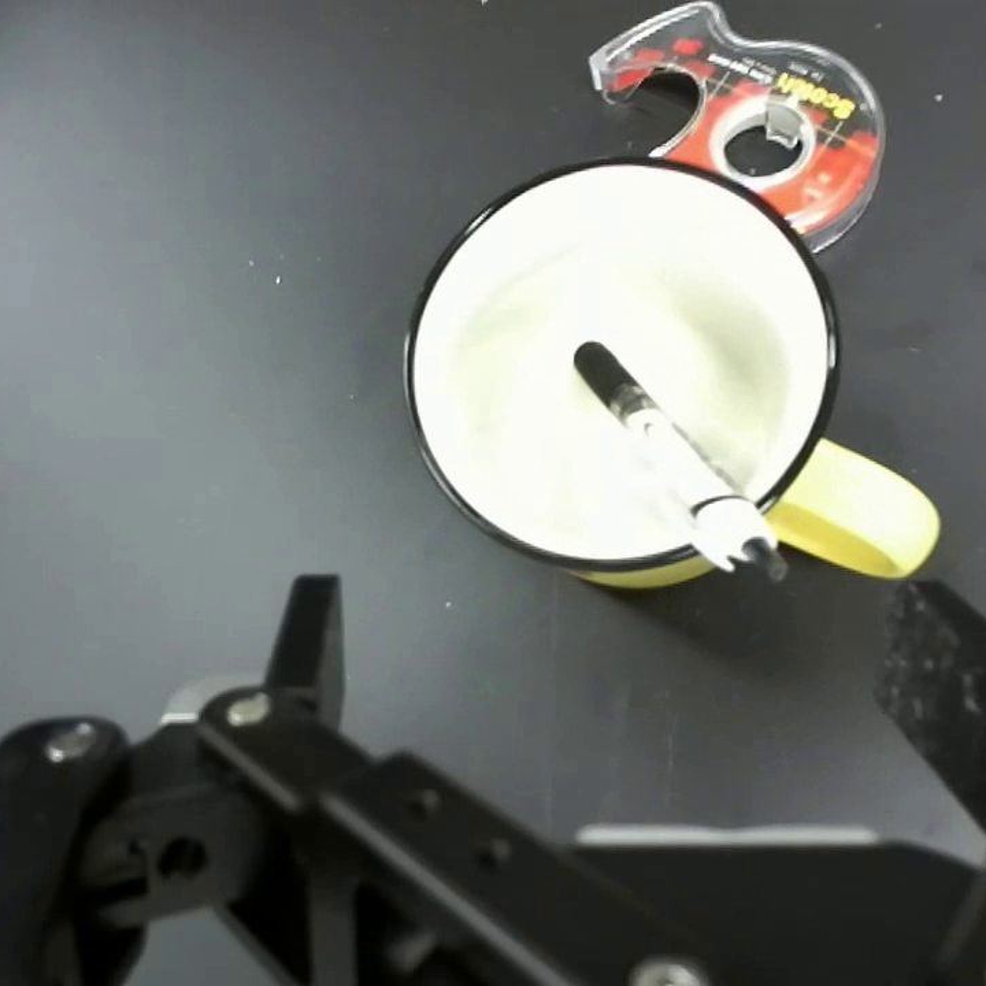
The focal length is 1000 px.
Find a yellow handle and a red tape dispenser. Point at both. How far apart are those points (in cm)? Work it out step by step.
Yellow handle: pixel (853, 515), depth ≈ 21.5 cm
Red tape dispenser: pixel (786, 93), depth ≈ 29.6 cm
Difference in the image plane ≈ 12.4 cm
Depth difference = 29.6 - 21.5 = 8.1 cm
Straight-line distance = √(difference in the image plane² + depth difference²) = √(12.4² + 8.1²) = 14.8 cm
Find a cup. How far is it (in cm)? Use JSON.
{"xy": [627, 255], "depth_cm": 23.3}
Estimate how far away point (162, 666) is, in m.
0.334
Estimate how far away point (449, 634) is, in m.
0.310
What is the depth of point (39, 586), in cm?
35.3
